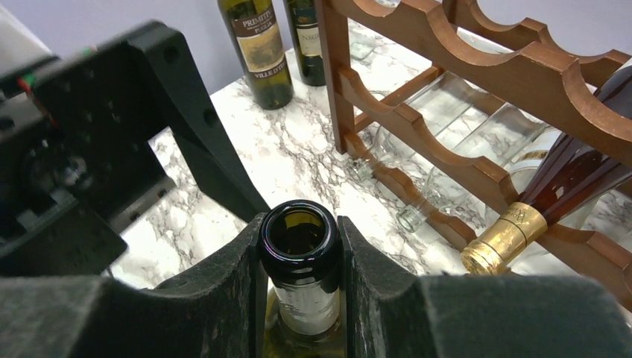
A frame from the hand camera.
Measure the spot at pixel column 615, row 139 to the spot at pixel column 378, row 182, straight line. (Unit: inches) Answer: ~11.7in
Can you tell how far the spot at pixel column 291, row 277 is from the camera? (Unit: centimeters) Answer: Roughly 10.9cm from the viewpoint.
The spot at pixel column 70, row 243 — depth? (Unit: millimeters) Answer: The depth is 149mm.
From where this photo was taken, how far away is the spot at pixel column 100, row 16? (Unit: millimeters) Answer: About 478mm from the camera.
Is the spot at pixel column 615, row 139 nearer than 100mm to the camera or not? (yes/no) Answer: No.
